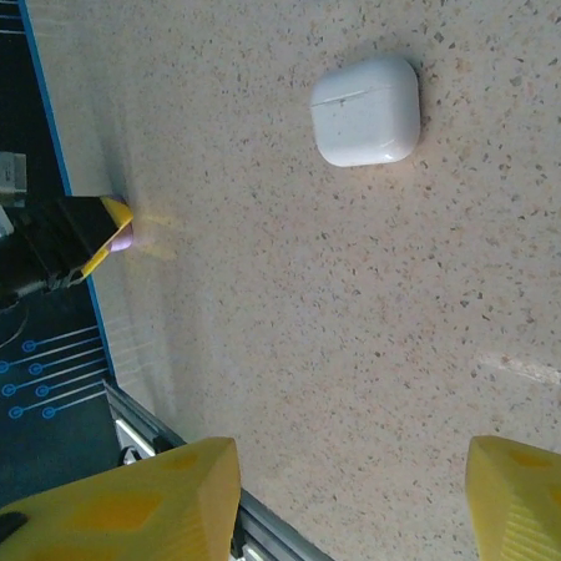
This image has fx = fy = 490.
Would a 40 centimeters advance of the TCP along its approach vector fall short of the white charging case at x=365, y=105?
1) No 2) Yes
1
